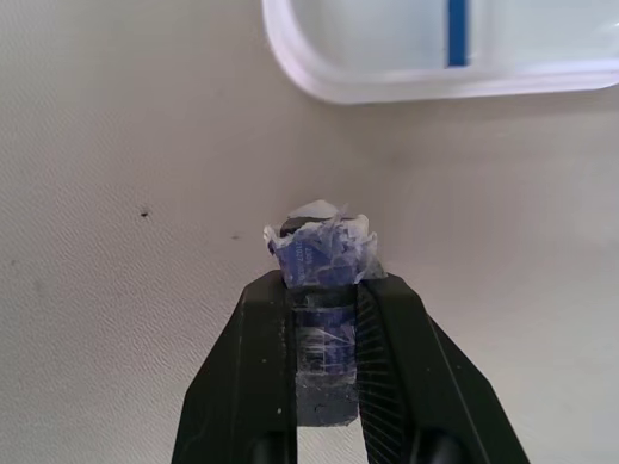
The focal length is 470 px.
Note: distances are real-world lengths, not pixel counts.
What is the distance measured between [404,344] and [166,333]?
73 mm

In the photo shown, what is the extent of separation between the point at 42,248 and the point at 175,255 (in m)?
0.034

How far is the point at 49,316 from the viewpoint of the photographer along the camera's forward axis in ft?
0.386

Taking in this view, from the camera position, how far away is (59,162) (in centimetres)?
11.4

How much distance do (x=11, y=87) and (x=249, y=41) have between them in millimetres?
60

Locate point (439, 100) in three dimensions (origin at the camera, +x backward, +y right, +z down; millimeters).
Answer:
(-123, 33, -33)

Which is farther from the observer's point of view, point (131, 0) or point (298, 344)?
point (131, 0)

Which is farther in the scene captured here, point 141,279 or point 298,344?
point 141,279

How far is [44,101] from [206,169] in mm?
43

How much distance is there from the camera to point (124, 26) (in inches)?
4.44

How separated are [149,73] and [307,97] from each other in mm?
39

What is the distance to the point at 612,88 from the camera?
5.04 inches

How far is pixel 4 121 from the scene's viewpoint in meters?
0.112

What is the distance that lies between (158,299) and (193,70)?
5.9 centimetres

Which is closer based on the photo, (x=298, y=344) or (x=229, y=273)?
(x=298, y=344)

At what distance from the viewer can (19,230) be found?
4.53 inches

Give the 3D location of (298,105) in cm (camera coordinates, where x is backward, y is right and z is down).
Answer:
(-11.9, -0.3, -3.2)

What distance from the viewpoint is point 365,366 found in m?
0.080

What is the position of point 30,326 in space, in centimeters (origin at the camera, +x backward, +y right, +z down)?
(-11.7, -7.3, 2.5)

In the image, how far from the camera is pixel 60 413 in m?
0.120

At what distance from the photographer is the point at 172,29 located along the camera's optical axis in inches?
4.48
